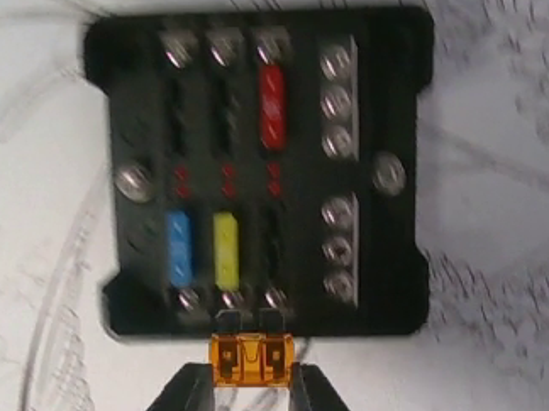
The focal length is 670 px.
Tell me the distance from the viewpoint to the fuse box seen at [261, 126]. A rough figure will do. Looks like 17 centimeters.
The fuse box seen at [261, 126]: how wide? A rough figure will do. 8 centimeters, roughly.
